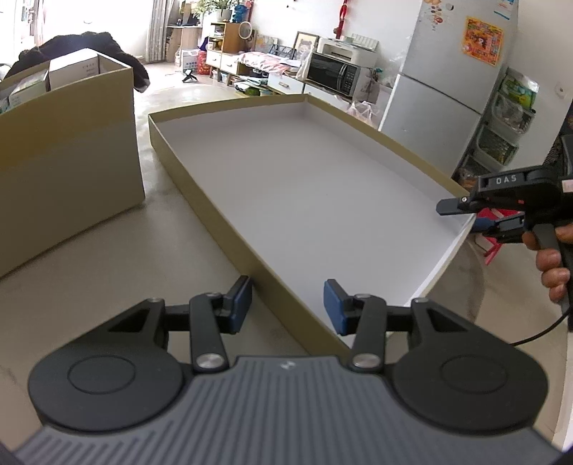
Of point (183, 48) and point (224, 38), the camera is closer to point (224, 38).
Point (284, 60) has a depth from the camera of 200 centimetres.
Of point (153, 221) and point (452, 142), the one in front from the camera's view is point (153, 221).
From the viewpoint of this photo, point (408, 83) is 111 centimetres away.
